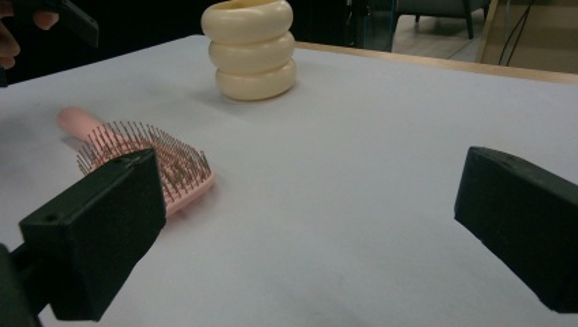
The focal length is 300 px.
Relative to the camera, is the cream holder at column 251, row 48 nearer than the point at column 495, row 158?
no
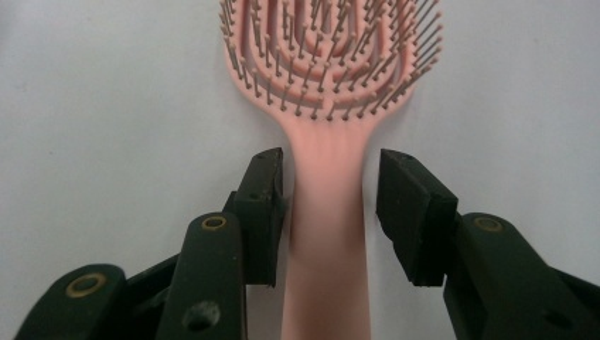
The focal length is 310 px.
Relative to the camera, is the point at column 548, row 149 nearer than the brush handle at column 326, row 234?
no
